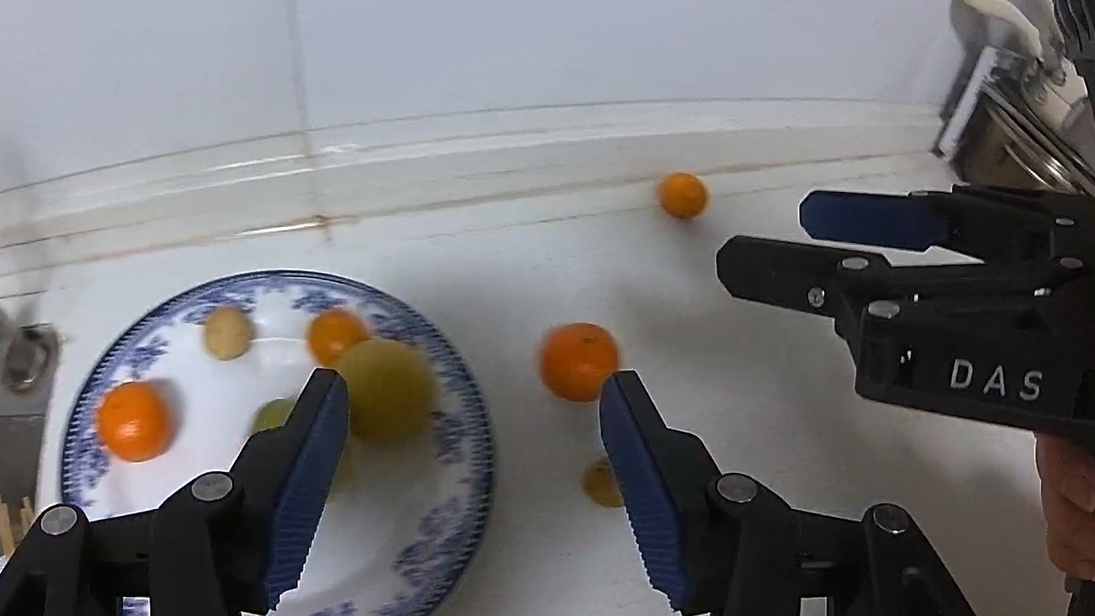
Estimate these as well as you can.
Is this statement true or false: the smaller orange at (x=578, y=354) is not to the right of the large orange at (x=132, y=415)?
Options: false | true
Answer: false
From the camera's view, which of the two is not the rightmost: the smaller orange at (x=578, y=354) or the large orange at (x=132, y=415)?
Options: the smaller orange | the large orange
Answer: the large orange
